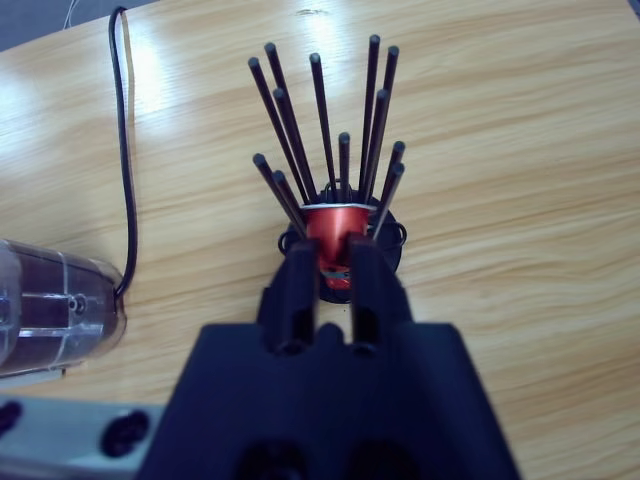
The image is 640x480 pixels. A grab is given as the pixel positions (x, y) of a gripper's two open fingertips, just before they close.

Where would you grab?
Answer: [[261, 137], [306, 114]]

